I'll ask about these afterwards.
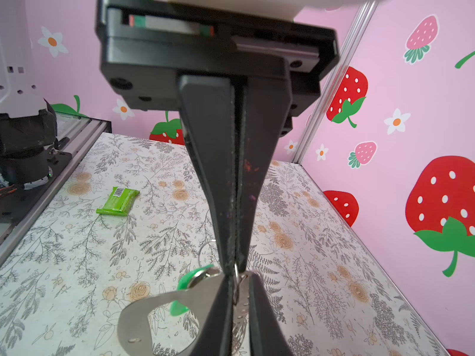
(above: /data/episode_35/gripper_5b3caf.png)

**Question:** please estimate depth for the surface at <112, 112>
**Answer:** 65.0 cm

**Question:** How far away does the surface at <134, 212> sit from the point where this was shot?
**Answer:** 41.3 cm

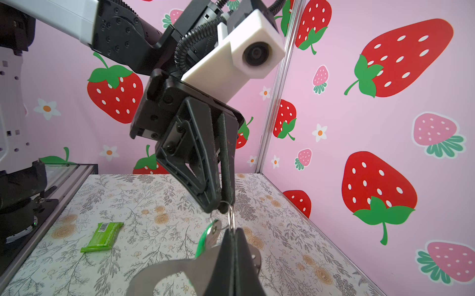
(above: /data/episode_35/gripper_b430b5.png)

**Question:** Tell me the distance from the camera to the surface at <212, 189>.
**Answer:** 11.0 cm

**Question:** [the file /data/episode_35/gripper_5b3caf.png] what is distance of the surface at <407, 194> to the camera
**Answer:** 48.1 cm

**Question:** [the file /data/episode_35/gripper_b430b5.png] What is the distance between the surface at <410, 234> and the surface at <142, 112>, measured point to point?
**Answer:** 58.3 cm

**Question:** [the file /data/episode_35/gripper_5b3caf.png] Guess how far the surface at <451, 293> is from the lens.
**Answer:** 38.9 cm

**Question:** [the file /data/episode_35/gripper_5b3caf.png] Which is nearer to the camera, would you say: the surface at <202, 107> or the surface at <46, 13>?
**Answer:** the surface at <202, 107>

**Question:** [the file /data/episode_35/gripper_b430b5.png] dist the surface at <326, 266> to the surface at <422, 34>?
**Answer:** 57.9 cm

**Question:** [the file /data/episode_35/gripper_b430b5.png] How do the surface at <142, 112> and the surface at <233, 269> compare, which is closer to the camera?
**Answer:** the surface at <233, 269>

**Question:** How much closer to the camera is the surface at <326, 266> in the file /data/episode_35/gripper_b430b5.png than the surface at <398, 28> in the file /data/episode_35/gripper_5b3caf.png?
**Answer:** 10.8 cm

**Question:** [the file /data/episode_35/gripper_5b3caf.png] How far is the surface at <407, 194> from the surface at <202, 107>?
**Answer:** 59.4 cm

